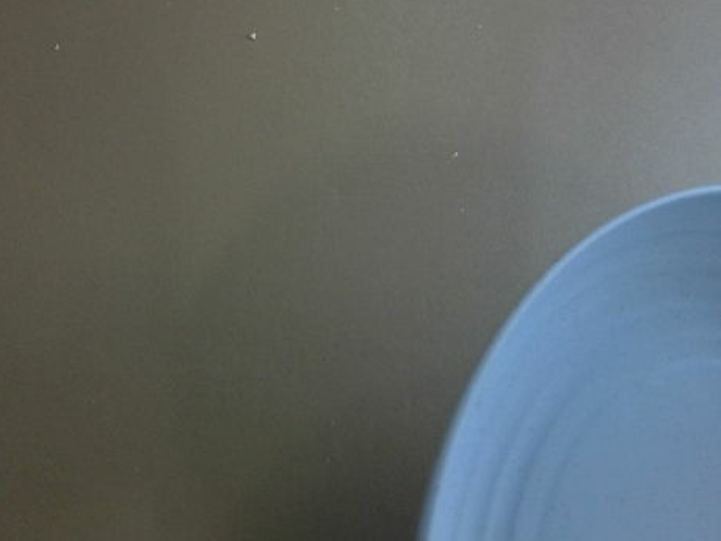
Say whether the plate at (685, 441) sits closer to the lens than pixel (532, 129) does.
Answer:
Yes.
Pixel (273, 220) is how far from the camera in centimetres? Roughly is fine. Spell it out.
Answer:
Twenty-five centimetres.
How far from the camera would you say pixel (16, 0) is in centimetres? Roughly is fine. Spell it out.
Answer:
Twenty-three centimetres.
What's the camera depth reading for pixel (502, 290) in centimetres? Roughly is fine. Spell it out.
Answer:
Twenty-seven centimetres.
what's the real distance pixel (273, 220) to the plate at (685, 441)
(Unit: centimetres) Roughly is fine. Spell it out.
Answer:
Fifteen centimetres.
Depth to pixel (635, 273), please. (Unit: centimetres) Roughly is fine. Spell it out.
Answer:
Twenty-one centimetres.
